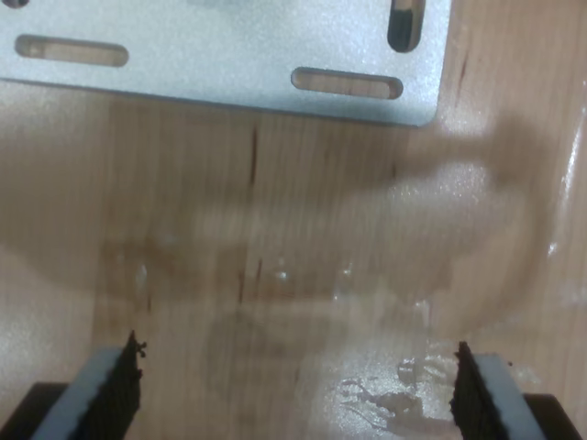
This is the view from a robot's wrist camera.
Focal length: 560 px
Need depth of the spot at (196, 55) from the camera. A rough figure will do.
roughly 142 millimetres
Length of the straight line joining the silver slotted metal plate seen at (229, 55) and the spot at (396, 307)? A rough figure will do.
roughly 81 millimetres
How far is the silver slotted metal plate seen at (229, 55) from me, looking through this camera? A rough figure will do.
roughly 142 millimetres
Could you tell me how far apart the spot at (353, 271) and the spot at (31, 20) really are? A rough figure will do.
roughly 105 millimetres
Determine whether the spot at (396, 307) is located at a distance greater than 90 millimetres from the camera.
yep
